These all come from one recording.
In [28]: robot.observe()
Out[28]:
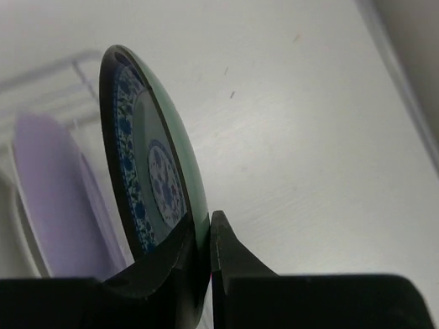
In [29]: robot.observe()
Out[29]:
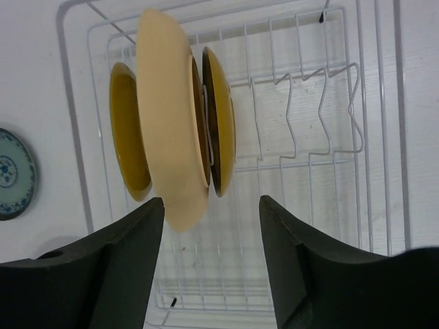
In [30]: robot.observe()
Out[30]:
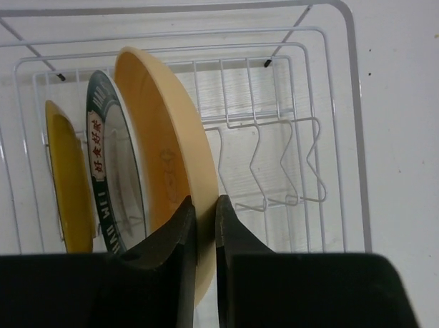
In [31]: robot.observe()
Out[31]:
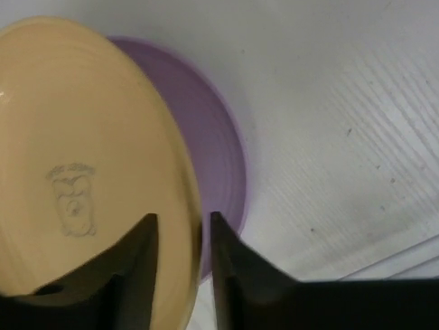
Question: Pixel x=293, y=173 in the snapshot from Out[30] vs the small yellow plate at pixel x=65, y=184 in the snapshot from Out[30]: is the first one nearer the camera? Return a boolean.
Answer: False

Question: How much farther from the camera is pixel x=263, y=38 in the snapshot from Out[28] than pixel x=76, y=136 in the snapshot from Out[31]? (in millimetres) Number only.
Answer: 208

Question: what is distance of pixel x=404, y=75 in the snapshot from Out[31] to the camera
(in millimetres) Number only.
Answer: 231

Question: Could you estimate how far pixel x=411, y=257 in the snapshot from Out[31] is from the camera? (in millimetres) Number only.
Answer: 250

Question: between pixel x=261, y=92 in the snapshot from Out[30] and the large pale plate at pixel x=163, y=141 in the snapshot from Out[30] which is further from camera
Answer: pixel x=261, y=92 in the snapshot from Out[30]

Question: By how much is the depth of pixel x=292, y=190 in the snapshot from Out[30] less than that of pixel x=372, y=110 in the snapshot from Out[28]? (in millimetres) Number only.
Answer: 64

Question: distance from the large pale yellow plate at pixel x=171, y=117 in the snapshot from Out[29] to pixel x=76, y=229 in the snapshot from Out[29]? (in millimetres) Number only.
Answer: 342

